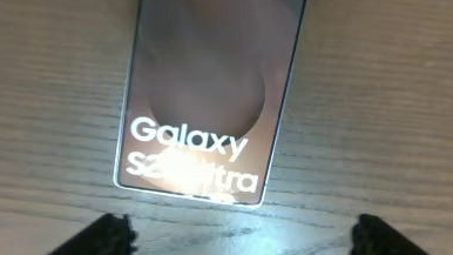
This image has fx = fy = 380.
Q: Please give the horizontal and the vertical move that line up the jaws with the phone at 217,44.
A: 12 millimetres to the left / 15 millimetres up
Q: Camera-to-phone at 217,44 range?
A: approximately 188 millimetres
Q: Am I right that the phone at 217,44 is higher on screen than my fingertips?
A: yes
